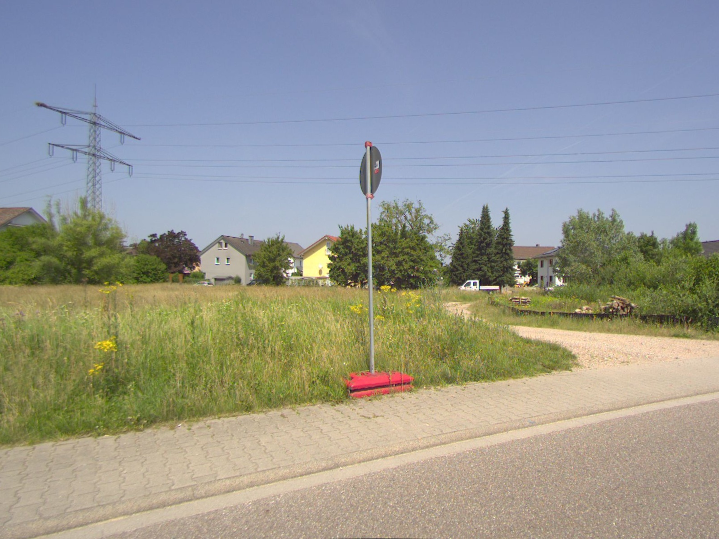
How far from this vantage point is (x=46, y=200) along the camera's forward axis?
166 ft

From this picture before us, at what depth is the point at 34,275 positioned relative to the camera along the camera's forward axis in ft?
169

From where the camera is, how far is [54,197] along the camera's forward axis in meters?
52.0

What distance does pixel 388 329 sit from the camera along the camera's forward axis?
6761mm

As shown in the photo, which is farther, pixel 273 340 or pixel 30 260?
pixel 30 260

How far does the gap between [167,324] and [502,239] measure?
67.3 m

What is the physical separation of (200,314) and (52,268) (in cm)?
5612

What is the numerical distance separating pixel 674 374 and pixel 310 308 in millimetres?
5983

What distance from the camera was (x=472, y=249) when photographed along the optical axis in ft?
242

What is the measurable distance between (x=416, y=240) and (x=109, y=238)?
36.6 m

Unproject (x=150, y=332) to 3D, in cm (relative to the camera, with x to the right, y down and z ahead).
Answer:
(-278, 81, 604)

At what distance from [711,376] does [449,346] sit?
3.75 metres

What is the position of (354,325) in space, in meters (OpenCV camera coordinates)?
(-0.07, 0.83, 6.79)

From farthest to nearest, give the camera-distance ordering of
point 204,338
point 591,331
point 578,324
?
1. point 578,324
2. point 591,331
3. point 204,338

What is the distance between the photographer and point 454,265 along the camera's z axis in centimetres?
6893

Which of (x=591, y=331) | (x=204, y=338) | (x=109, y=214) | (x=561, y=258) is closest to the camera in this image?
(x=204, y=338)

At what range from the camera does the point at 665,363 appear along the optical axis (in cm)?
690

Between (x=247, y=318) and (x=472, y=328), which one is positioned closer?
(x=247, y=318)

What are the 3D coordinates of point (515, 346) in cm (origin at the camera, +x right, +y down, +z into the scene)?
(274, 130, 763)

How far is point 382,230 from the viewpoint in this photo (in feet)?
187

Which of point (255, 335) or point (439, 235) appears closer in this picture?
point (255, 335)

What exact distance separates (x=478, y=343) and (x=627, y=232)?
41.5 meters

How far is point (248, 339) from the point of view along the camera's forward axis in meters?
5.83
